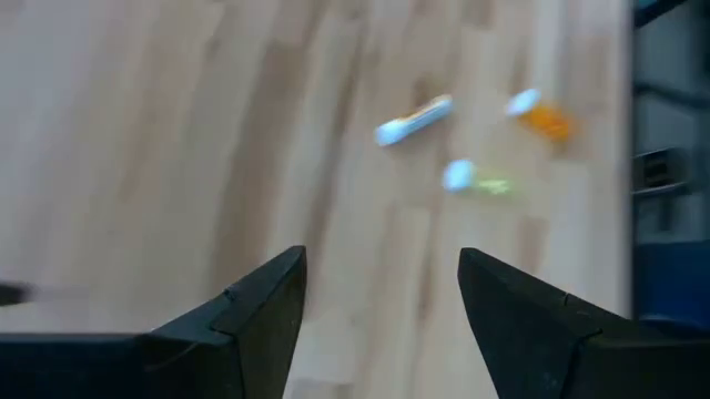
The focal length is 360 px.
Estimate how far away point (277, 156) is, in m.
0.296
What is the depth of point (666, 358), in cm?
4.4
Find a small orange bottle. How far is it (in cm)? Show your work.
Position in the image: (544, 116)
Edge pixels: (533, 128), (548, 104)
Size in the image = sqrt((548 - 533)**2 + (128 - 104)**2) = 28 px
Real size ~ 3.1 cm
Depth = focal length * real size / size in the image = 360 * 3.1 / 28 = 39.9 cm
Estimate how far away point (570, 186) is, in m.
0.368
